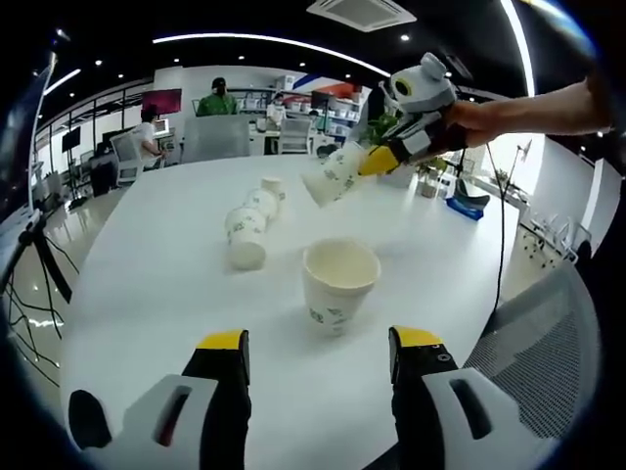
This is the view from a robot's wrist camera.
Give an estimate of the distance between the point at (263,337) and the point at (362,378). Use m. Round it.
0.12 meters.
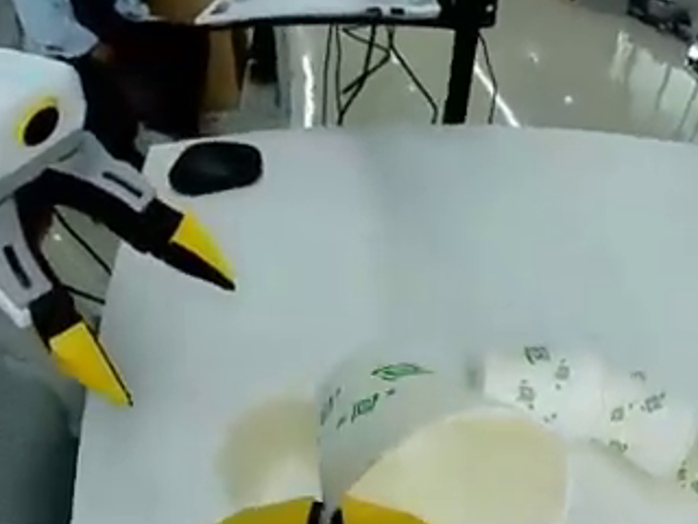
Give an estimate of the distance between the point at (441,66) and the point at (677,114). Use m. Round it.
1.59 meters.
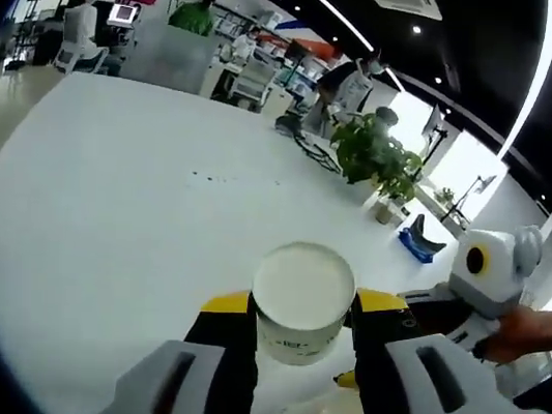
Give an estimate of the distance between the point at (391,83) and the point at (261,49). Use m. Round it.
3.87 meters.
